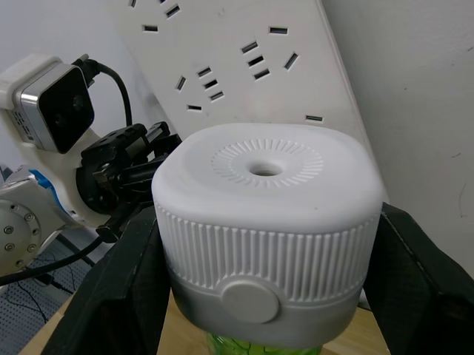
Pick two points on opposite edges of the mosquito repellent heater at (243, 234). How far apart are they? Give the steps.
Actual span ≈ 5.1 cm
Endpoints: (159, 230), (373, 241)
Span in the image = sqrt((373 - 159)^2 + (241 - 230)^2) = 214 px
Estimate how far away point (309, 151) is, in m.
0.085
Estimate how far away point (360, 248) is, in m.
0.064
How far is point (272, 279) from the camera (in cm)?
6.2
